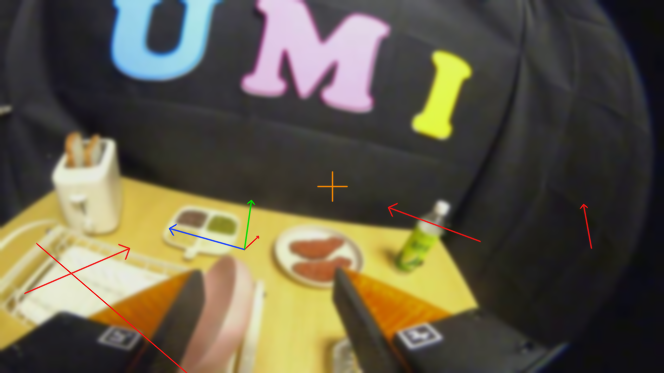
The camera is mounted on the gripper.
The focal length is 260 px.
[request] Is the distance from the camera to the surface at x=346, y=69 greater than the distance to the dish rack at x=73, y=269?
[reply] Yes
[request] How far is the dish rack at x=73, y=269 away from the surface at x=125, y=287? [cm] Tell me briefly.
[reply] The distance is about 11.7 cm.
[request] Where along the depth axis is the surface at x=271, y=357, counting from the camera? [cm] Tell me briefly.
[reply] Looks like 31.5 cm.
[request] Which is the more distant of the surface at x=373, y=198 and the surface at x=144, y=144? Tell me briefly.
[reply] The surface at x=373, y=198, by depth.
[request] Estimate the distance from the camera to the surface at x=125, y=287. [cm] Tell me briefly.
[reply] 31.3 cm, roughly.
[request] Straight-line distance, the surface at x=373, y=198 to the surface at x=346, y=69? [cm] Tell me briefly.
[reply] Just about 44.4 cm.
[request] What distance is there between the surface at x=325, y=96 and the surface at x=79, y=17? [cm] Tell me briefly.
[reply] They're about 77.0 cm apart.
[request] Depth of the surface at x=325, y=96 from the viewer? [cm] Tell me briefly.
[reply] 61.9 cm, roughly.
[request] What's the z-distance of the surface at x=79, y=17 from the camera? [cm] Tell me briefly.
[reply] Somewhere near 30.1 cm.
